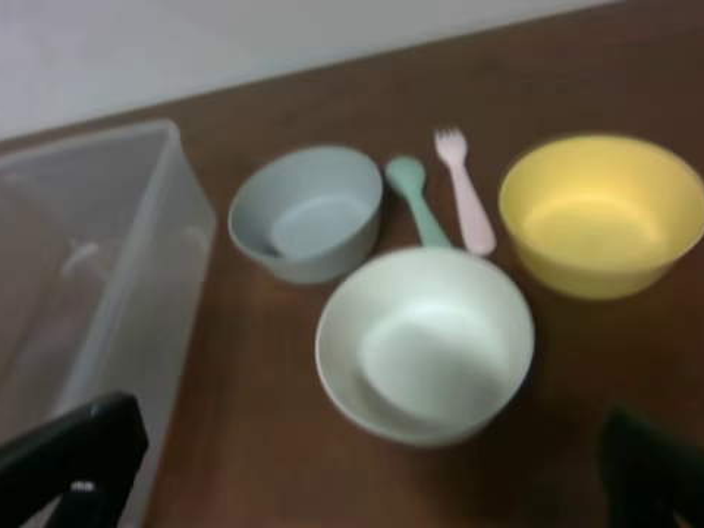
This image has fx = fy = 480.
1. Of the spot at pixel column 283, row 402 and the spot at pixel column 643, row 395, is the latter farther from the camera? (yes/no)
no
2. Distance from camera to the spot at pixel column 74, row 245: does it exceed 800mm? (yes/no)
no
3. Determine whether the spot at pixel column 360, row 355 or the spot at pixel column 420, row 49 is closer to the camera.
the spot at pixel column 360, row 355
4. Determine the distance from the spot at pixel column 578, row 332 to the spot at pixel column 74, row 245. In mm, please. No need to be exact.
approximately 435mm
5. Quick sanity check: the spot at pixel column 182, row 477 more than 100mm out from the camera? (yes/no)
yes
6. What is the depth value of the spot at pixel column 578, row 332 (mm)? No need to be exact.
approximately 284mm
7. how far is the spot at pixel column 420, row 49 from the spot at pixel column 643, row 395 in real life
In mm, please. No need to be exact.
approximately 440mm
